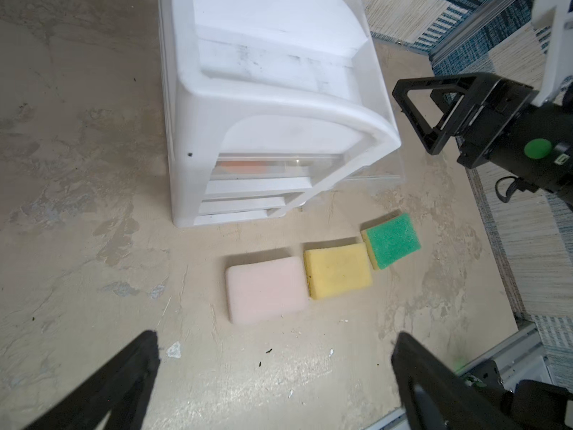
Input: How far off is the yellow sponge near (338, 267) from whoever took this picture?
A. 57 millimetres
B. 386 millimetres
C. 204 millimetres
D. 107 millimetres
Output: B.
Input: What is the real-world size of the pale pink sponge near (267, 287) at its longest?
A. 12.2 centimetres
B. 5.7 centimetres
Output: A.
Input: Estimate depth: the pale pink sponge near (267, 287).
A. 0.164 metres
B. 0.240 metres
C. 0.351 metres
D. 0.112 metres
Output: C.
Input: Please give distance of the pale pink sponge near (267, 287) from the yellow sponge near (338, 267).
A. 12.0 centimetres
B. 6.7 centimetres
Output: A.
